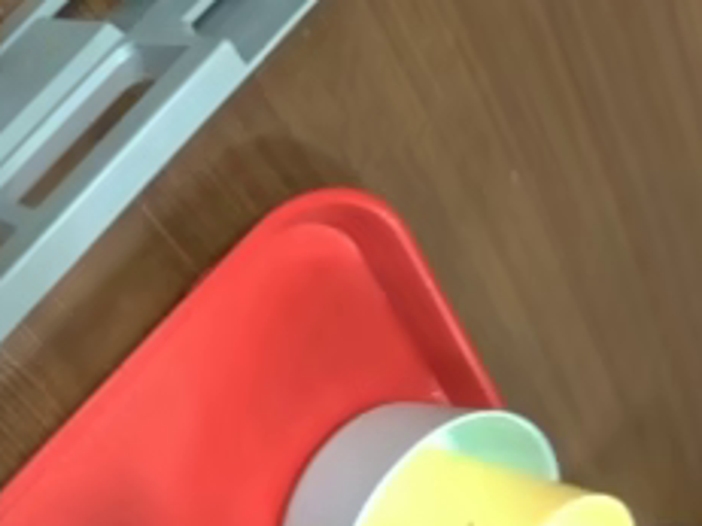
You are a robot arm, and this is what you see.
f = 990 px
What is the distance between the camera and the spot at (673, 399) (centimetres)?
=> about 55.3 centimetres
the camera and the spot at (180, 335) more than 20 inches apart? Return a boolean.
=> false
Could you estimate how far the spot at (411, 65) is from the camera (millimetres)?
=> about 379 millimetres
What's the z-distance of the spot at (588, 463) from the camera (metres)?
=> about 0.514 metres
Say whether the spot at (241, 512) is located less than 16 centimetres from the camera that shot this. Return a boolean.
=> false
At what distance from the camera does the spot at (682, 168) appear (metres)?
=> about 0.509 metres
